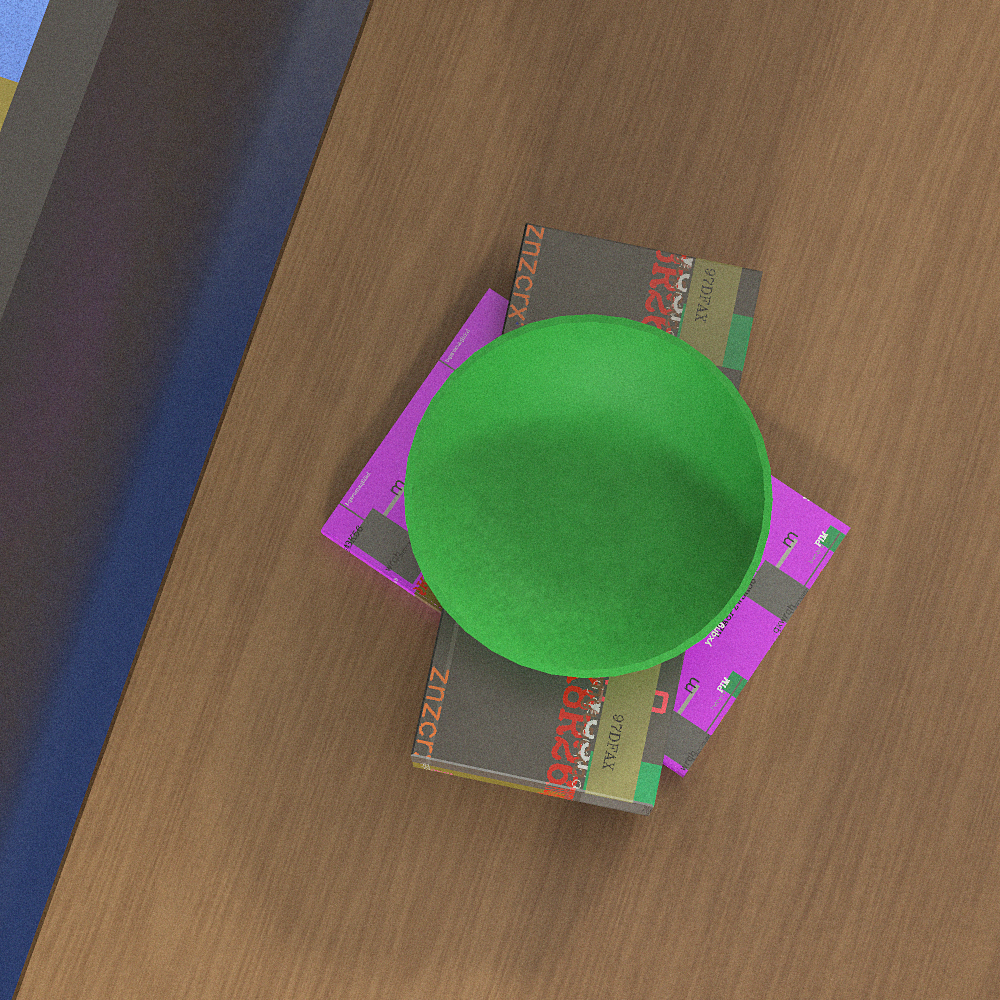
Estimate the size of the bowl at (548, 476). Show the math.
Actual size ≈ 13.8 cm
Endpoints: (424, 414), (752, 578)
Apparent size = √((752 - 424)² + (578 - 414)²) = 367 px
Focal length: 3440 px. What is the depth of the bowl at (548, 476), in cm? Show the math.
Distance from the camera = focal length × actual size / apparent size = 3440 × 13.8 / 367 = 129.4 cm
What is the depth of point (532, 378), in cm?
131.7
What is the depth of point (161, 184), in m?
1.204
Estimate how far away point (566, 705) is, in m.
1.313
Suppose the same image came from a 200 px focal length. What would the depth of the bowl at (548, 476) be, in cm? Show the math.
Distance from the camera = focal length × actual size / apparent size = 200 × 13.8 / 367 = 7.5 cm
